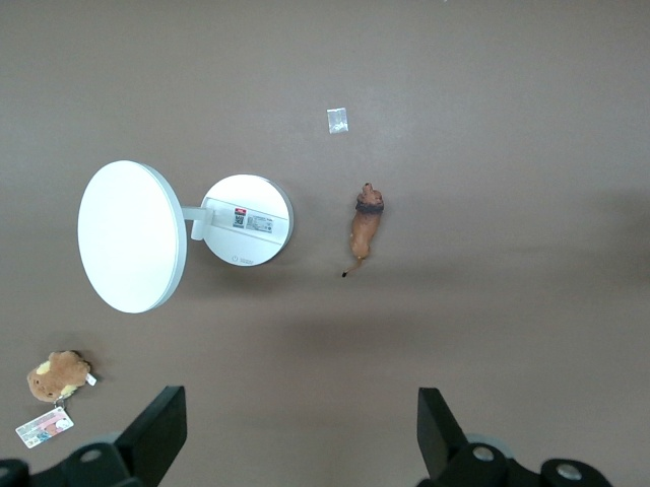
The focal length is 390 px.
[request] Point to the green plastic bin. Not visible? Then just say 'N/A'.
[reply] N/A
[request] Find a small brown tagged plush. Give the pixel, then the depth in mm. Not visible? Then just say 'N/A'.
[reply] 56,378, 552 mm
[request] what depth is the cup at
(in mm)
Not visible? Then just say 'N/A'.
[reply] N/A
